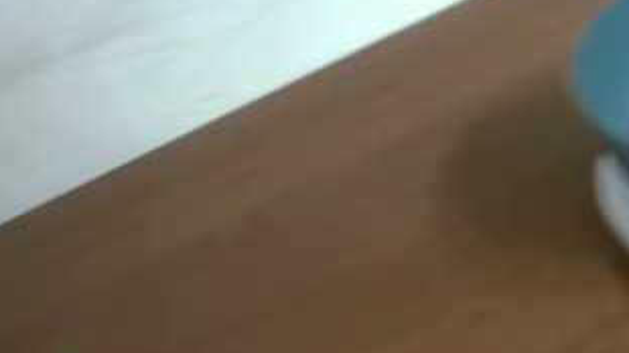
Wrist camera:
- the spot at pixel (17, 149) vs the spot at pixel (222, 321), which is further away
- The spot at pixel (17, 149).
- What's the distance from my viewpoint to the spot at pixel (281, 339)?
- About 42.0 centimetres.
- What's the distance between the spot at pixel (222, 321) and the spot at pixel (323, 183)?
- About 13.0 centimetres.
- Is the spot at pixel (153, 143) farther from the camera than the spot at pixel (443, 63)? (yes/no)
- Yes.
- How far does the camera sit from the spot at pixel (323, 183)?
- About 51.2 centimetres.
